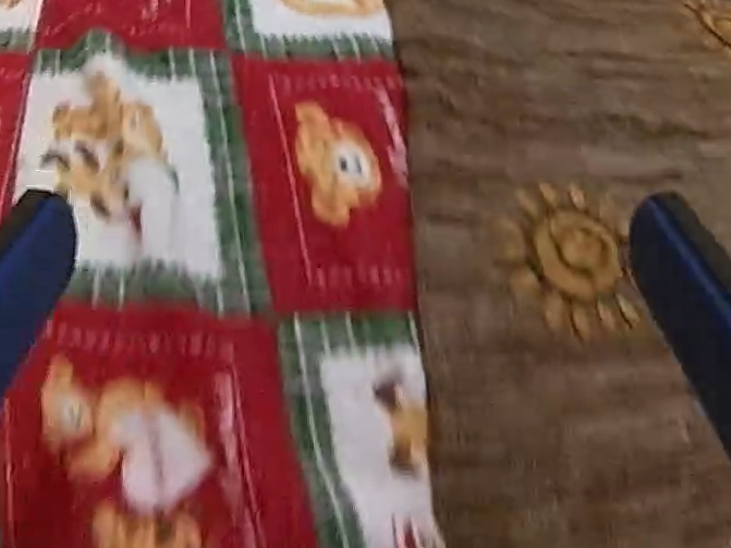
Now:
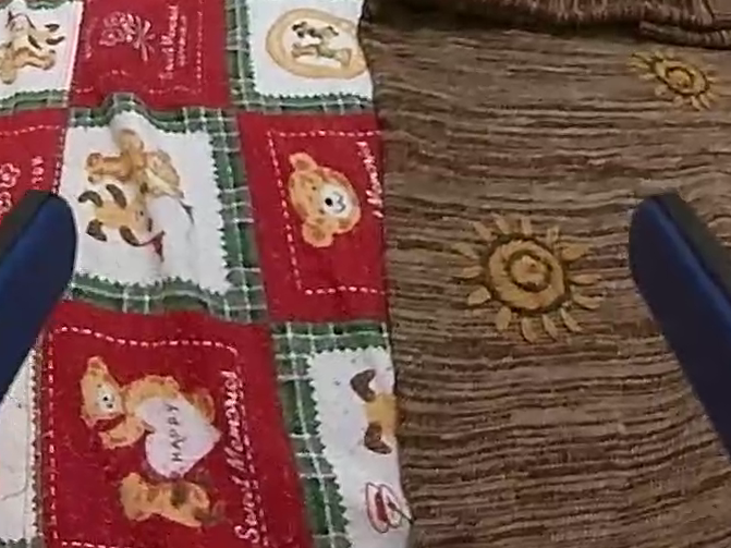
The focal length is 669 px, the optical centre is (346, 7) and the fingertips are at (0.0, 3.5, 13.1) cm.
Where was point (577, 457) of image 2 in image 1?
[639, 473]
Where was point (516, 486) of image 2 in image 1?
[569, 512]
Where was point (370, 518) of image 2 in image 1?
out of view
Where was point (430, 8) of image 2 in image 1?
out of view
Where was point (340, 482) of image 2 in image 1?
[360, 514]
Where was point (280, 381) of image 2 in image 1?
[287, 390]
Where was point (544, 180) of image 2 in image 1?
[593, 141]
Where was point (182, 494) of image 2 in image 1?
[168, 532]
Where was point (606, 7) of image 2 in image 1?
out of view
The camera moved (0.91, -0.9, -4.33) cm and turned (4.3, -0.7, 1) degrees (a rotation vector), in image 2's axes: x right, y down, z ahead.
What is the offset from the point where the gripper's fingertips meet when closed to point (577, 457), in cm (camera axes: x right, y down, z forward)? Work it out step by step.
Same point in image 1: (639, 473)
Lens distortion: too large to triangulate
Depth ≈ 16.5 cm
Right of the camera ≈ 7.2 cm
Down from the camera ≈ 14.1 cm
From the fingertips = (right, down, depth) - fingertips = (7.2, 14.1, 16.5) - (0.0, 3.5, 13.1) = (7.2, 10.6, 3.4) cm
Is that point where the fingertips would close? no
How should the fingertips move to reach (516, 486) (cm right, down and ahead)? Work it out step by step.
Same point in image 1: (569, 512)
Lens distortion: too large to triangulate
Depth ≈ 15.8 cm
Right of the camera ≈ 5.1 cm
Down from the camera ≈ 14.4 cm
From the fingertips = (right, down, depth) - fingertips = (5.1, 14.4, 15.8) - (0.0, 3.5, 13.1) = (5.1, 10.9, 2.7) cm
Is that point where the fingertips would close? no
